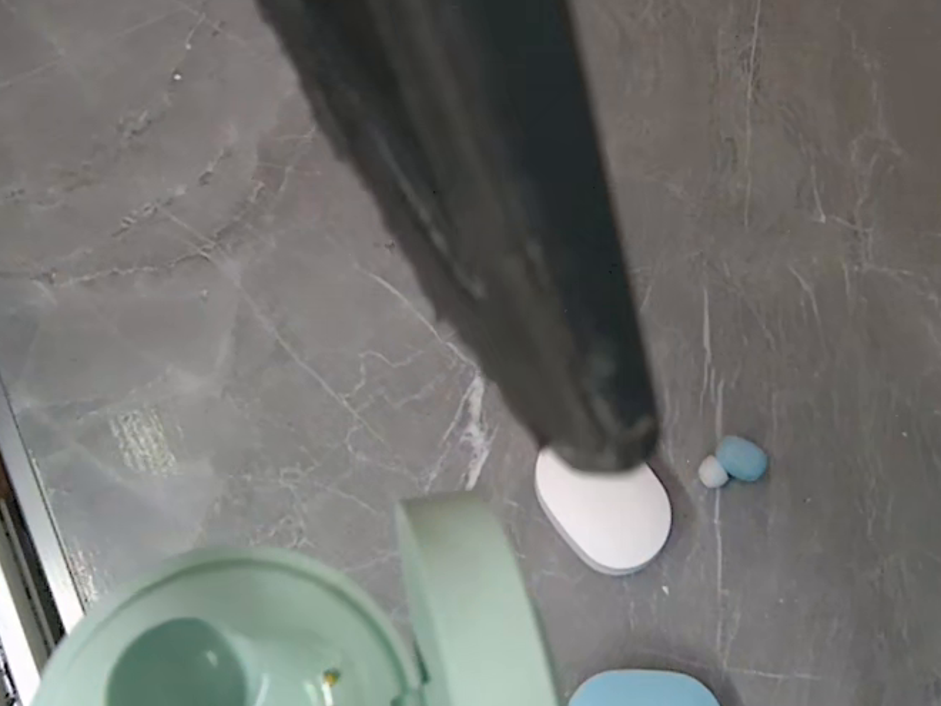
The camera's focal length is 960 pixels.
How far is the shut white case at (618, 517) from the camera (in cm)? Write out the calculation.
True span ≈ 5.0 cm
Endpoints: (543, 506), (672, 526)
Span in pixels = √((672 - 543)² + (526 - 506)²) = 131 px
Distance from the camera = focal length × true span / span in pixels = 960 × 5.0 / 131 = 36.6 cm
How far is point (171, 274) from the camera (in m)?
0.415
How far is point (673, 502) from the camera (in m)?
0.396
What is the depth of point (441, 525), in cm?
9.0
